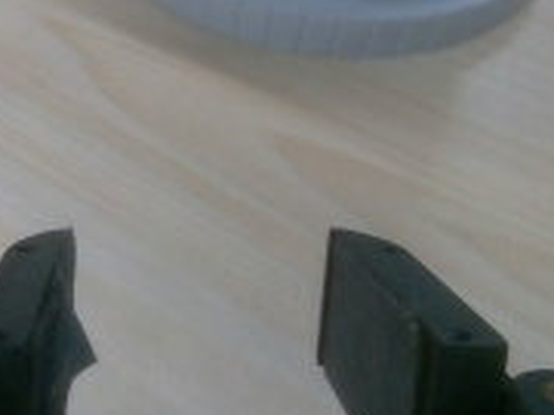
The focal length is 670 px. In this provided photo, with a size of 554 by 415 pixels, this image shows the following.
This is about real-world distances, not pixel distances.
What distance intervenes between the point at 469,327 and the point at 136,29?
16.5 centimetres

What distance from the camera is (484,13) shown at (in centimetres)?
22.7

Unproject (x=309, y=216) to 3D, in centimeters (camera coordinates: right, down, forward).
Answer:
(0.8, 0.3, 18.2)

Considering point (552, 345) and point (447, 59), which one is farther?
point (447, 59)

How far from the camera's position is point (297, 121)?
0.201 m

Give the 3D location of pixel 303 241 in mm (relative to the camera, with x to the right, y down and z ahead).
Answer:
(6, 9, 177)

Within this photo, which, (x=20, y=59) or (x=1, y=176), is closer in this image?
(x=1, y=176)

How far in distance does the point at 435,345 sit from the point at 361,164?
0.122 meters

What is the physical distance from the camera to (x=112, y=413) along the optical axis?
5.63 inches

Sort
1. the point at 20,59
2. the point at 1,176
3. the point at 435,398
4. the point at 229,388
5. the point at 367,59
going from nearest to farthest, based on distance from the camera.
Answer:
1. the point at 435,398
2. the point at 229,388
3. the point at 1,176
4. the point at 20,59
5. the point at 367,59

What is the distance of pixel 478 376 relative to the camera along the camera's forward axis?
0.250ft

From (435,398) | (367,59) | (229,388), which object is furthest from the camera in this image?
(367,59)

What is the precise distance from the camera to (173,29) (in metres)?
0.215

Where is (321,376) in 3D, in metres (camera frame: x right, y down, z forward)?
(0.010, 0.039, 0.158)

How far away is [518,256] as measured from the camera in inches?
7.34

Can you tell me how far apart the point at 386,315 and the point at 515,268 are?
108mm

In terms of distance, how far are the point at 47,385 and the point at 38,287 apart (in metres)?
0.013

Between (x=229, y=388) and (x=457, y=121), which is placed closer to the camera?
(x=229, y=388)

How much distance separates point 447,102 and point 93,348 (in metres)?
0.128

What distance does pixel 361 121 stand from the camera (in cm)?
20.5

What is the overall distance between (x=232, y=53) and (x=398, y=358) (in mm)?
149

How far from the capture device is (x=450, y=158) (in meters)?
0.202

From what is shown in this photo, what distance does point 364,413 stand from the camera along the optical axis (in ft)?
0.298
